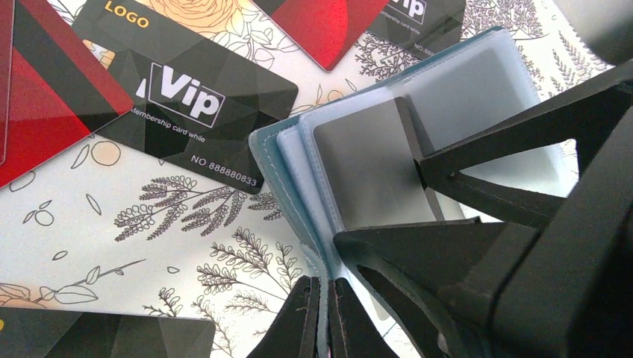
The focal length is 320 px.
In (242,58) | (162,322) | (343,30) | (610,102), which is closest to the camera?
(610,102)

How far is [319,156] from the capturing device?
0.405 feet

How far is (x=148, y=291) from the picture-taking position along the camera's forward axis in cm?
11.7

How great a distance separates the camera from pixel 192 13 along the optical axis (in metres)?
0.132

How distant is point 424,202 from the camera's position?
0.487ft

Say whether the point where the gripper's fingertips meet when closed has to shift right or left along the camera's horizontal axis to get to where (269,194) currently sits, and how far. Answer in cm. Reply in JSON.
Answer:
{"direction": "left", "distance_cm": 2.2}

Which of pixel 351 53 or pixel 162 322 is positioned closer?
pixel 162 322

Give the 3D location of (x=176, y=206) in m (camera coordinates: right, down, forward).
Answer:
(-0.054, 0.011, 0.123)

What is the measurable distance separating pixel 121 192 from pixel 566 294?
128 mm

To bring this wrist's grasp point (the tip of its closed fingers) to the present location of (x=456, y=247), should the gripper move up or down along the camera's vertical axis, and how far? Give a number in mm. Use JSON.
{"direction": "up", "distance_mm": 21}

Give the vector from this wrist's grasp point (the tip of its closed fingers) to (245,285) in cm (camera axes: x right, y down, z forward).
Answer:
(-3.1, 0.9, 3.5)

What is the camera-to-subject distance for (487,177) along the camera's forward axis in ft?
0.477

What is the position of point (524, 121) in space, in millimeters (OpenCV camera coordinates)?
(68, -19, 105)

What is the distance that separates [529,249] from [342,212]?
80 mm

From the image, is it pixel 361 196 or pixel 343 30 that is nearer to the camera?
pixel 361 196

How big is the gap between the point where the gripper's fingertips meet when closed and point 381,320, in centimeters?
6.8

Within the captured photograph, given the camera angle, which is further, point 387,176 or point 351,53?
point 351,53

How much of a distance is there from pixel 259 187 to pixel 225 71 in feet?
0.166

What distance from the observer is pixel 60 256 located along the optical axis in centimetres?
10.8

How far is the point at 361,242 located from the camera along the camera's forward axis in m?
0.095

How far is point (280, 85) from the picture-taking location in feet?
0.472

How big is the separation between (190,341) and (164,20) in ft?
0.411

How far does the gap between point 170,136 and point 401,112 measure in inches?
3.87

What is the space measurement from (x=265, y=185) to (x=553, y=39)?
0.231 meters

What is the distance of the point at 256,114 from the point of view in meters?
0.138

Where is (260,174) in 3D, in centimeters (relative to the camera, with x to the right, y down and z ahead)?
(-2.4, -0.1, 13.6)

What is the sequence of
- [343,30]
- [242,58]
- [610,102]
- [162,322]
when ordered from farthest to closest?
[343,30], [242,58], [162,322], [610,102]
